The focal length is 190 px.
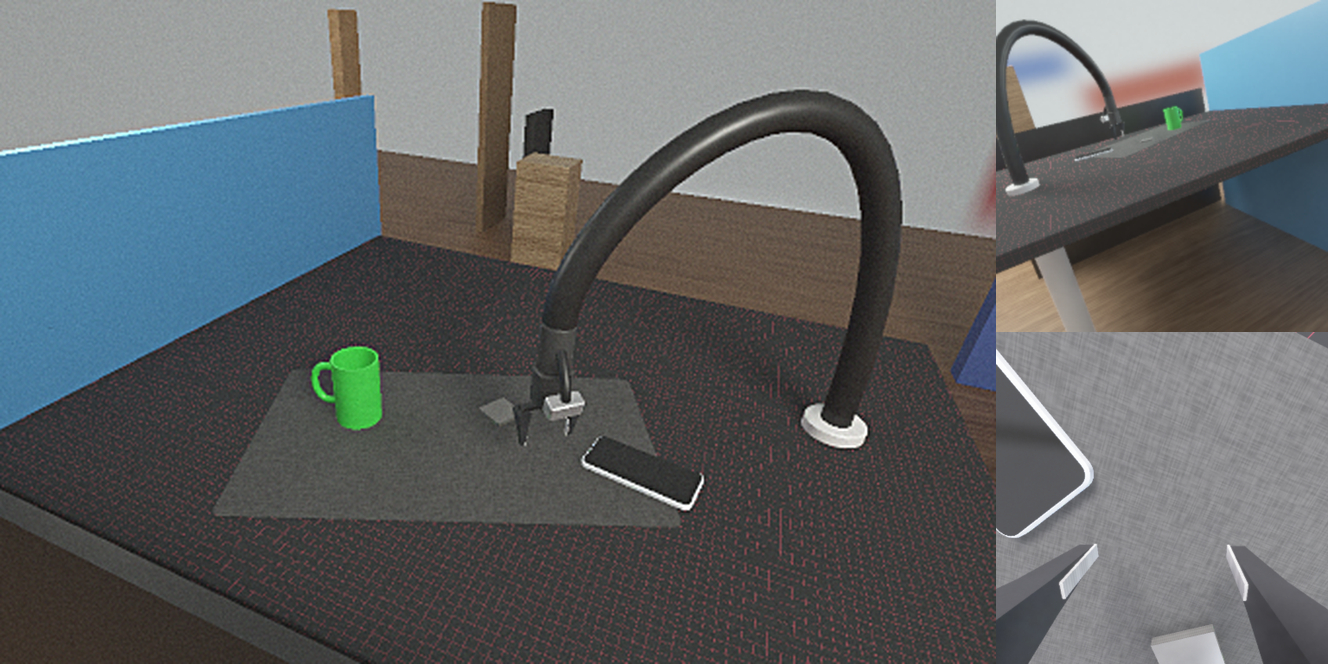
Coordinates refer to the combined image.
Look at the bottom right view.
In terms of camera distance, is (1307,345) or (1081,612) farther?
(1081,612)

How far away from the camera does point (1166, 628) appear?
0.493 ft

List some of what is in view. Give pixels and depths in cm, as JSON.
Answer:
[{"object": "tile", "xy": [1189, 647], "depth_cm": 14.5}]

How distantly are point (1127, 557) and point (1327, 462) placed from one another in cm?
14.4

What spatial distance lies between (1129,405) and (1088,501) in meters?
0.06

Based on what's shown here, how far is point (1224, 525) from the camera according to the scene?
0.401 ft

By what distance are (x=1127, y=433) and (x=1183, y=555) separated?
0.09 meters

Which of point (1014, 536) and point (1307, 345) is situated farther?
point (1014, 536)

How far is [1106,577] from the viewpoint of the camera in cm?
14.3

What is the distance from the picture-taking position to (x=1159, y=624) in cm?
15.0

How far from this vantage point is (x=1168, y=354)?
100mm

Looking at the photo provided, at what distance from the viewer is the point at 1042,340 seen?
106 mm

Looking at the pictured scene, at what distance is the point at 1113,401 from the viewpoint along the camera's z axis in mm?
110

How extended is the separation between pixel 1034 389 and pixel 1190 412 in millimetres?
89

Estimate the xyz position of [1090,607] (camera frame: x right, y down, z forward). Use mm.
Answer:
(-54, 85, 152)

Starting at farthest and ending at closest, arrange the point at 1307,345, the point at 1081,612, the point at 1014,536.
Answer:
the point at 1081,612, the point at 1014,536, the point at 1307,345

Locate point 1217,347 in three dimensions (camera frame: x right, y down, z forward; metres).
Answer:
(0.029, -0.079, 0.096)

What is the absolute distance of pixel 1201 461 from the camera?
0.11 metres
